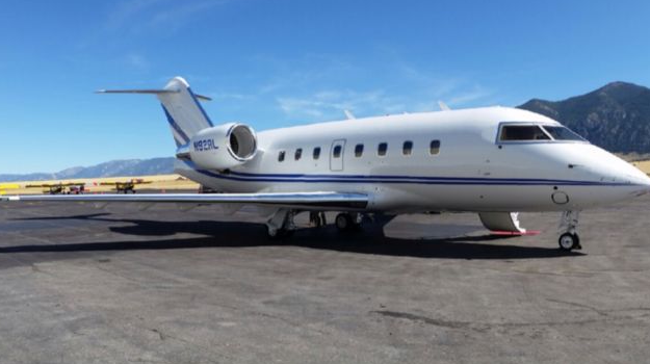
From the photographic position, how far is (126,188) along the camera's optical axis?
5803cm

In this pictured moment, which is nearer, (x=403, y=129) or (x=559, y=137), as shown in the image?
(x=559, y=137)

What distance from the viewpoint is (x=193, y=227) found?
65.2ft

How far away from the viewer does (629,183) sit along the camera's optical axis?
414 inches

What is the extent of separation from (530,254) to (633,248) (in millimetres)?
2722

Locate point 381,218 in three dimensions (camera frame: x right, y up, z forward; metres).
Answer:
(2.25, -1.48, 21.31)

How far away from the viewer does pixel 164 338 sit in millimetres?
5536

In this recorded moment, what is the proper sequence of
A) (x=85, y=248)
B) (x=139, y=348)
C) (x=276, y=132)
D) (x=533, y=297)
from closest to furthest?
(x=139, y=348), (x=533, y=297), (x=85, y=248), (x=276, y=132)

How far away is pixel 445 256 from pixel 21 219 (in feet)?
69.4

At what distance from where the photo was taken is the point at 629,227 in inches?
662

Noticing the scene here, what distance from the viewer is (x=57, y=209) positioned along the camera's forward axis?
33.1m

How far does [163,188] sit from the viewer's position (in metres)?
75.8

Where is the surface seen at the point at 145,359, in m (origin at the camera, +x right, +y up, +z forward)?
(-1.66, -1.63, 4.90)

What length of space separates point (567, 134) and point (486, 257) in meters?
3.32

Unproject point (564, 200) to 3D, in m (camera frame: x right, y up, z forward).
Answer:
(5.00, -0.38, 11.14)

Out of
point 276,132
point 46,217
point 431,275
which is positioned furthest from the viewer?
point 46,217

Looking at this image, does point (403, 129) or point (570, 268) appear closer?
point (570, 268)

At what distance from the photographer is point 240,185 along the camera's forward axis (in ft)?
60.8

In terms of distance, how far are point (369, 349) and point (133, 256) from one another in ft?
28.2

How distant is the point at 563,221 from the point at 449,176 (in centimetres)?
264

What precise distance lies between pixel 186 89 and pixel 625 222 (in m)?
16.9

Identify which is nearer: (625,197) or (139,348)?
(139,348)

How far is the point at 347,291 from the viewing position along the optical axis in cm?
781
